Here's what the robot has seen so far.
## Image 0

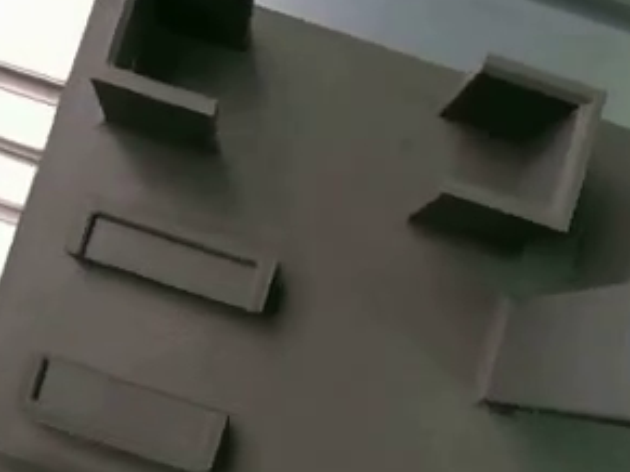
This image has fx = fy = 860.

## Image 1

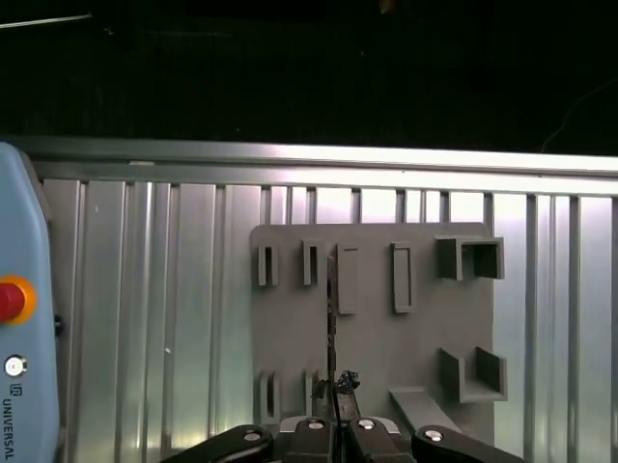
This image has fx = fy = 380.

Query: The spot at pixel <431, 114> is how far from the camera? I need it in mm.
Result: 1154
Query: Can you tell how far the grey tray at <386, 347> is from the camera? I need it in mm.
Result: 328
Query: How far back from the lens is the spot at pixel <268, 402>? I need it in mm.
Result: 306
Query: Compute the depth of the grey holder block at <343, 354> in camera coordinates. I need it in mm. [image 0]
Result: 250
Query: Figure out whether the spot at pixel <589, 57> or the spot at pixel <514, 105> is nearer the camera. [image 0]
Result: spot at pixel <514, 105>
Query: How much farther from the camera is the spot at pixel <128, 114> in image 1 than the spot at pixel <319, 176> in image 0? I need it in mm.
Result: 859
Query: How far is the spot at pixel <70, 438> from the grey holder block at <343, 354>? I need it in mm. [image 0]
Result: 82
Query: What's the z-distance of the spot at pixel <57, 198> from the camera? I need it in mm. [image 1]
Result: 327
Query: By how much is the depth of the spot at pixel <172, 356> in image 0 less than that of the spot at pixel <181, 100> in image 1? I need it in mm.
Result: 877
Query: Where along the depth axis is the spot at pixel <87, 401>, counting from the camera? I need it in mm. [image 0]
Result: 231
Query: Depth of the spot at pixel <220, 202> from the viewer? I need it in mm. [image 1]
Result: 334
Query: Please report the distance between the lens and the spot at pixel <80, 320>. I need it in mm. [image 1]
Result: 327
